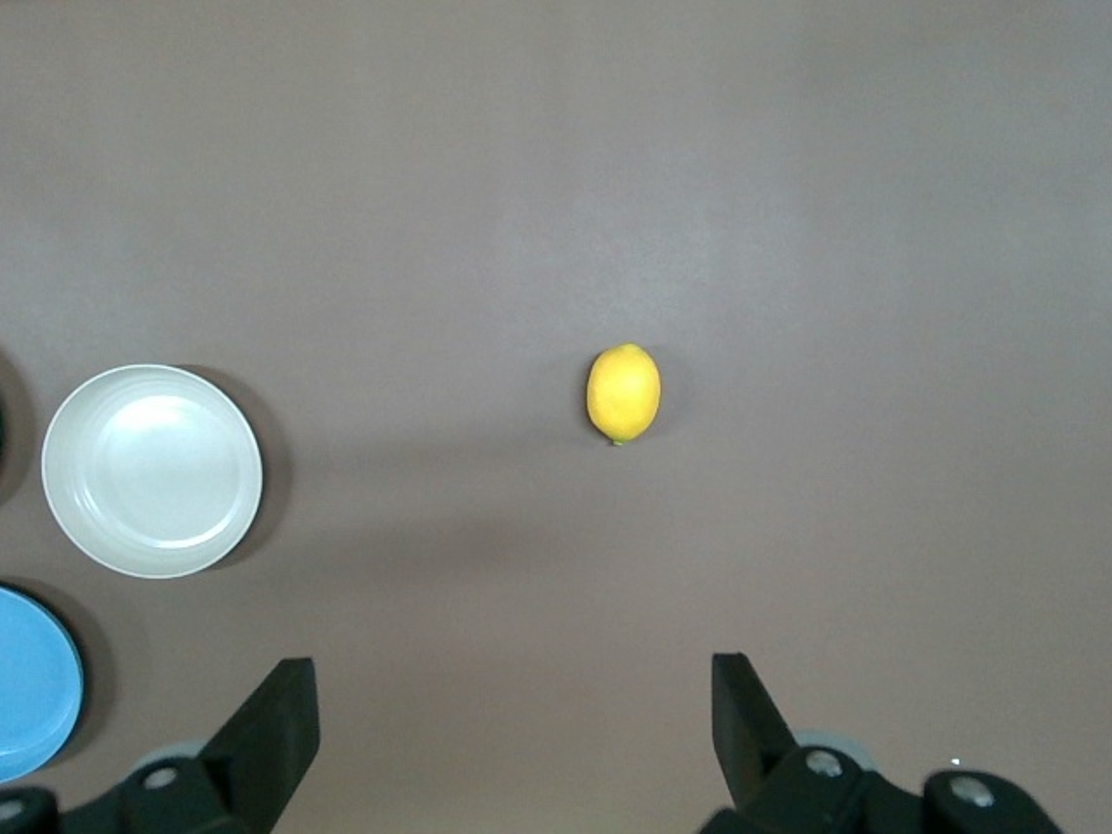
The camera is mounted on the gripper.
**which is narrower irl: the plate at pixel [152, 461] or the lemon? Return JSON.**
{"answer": "lemon"}

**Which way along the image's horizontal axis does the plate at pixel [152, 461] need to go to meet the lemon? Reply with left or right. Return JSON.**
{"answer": "right"}

